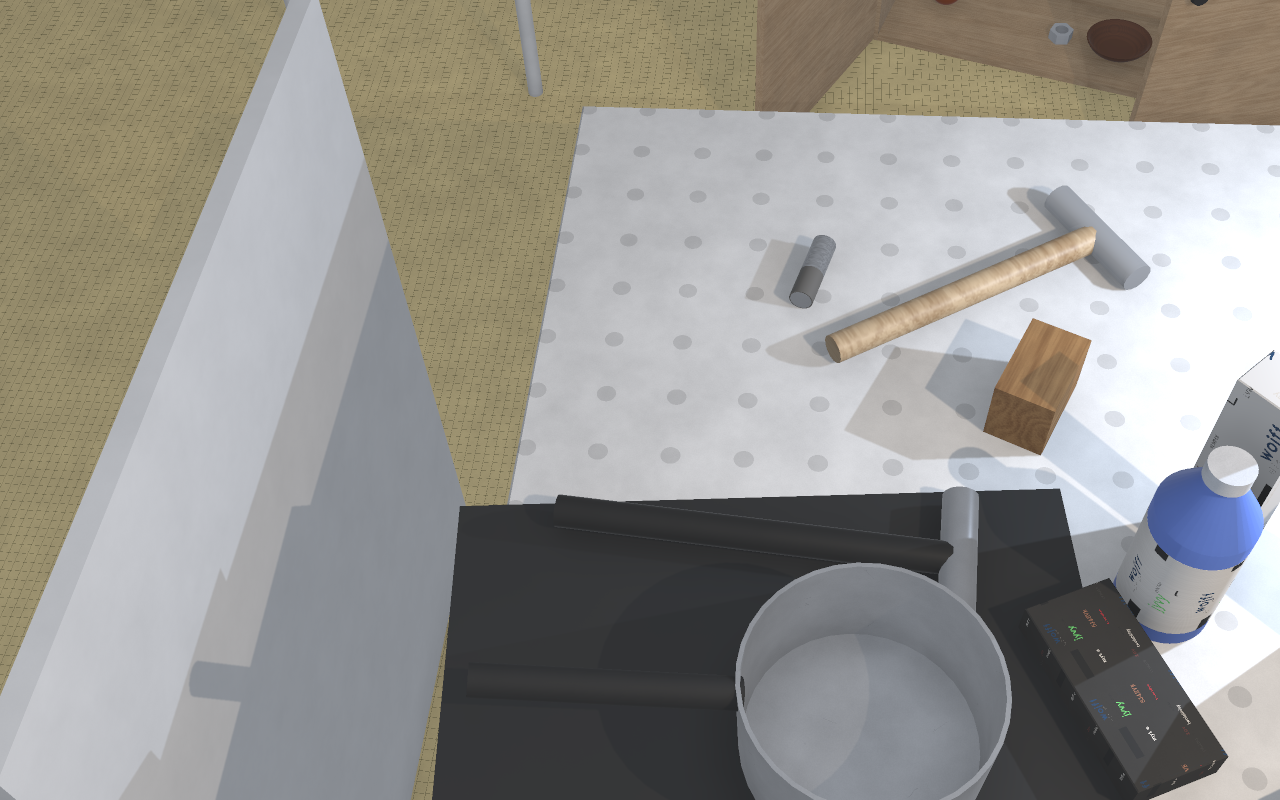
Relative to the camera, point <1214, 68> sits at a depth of 84.3 in.
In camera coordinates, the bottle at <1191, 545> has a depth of 33.2 in.
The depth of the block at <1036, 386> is 39.6 in.
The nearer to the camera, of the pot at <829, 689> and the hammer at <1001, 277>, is the pot.
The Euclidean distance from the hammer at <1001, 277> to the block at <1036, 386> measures 5.7 in.
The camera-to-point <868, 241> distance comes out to 46.5 in.
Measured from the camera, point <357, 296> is 55.6 in away.
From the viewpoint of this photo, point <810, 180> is 48.5 in away.
